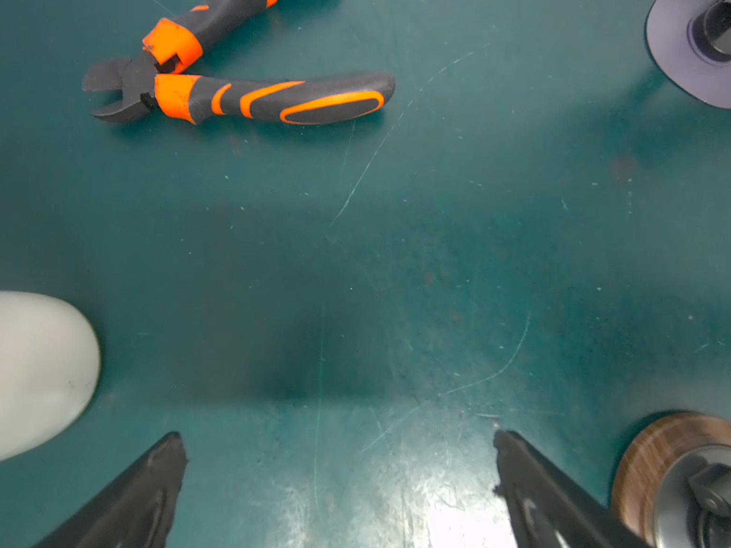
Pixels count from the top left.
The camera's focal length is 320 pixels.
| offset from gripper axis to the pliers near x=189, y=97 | Left: 7.1 cm / up: 9.1 cm. |
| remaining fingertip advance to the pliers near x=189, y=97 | 11.4 cm. |
